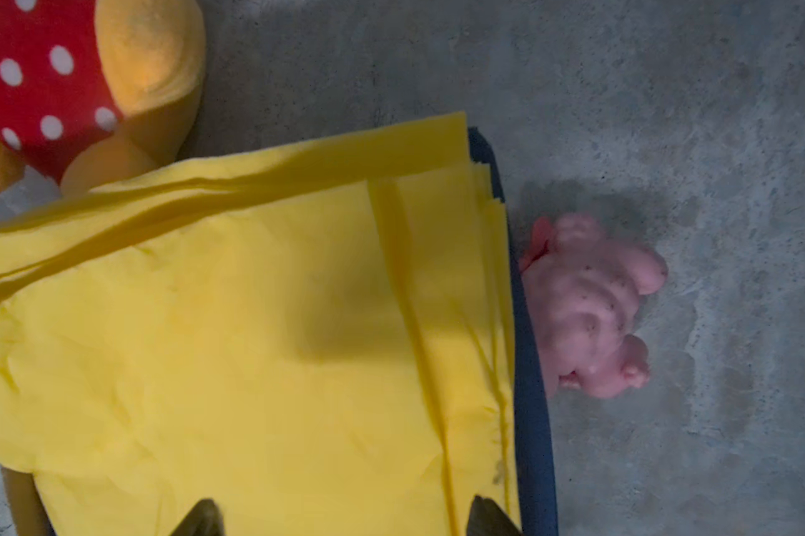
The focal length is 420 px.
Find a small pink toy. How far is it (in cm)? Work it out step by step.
Location: (588, 275)
Endpoints: (588, 394), (595, 219)
Size in the image = √((595 - 588)² + (394 - 219)²) = 175 px
True size ≈ 6.7 cm
Depth = focal length × true size / size in the image = 420 × 6.7 / 175 = 16.1 cm
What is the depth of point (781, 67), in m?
0.162
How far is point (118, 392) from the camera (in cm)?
16.0
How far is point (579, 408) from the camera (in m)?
0.199
